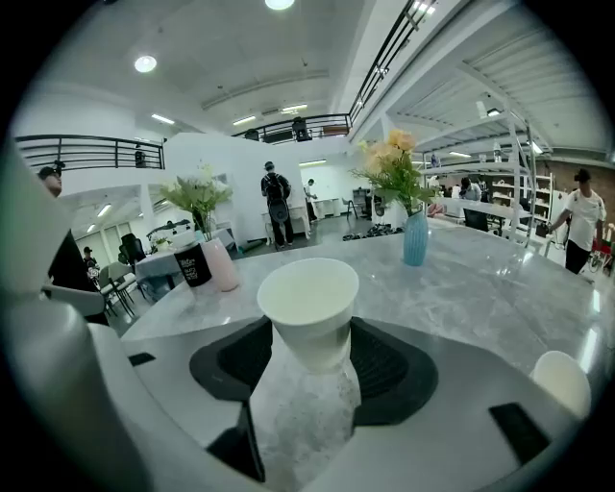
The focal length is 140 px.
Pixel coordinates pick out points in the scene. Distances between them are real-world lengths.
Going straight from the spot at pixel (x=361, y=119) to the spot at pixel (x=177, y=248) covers 4.174 meters.
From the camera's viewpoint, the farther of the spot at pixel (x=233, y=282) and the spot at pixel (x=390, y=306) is the spot at pixel (x=233, y=282).
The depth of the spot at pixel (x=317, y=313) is 0.072 meters.
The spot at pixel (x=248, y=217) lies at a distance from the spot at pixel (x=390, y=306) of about 3.546 meters.
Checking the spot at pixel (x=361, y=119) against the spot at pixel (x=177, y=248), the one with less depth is the spot at pixel (x=177, y=248).
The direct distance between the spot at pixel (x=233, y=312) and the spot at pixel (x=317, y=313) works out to 0.247 meters.
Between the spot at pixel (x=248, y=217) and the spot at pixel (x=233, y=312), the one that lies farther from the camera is the spot at pixel (x=248, y=217).
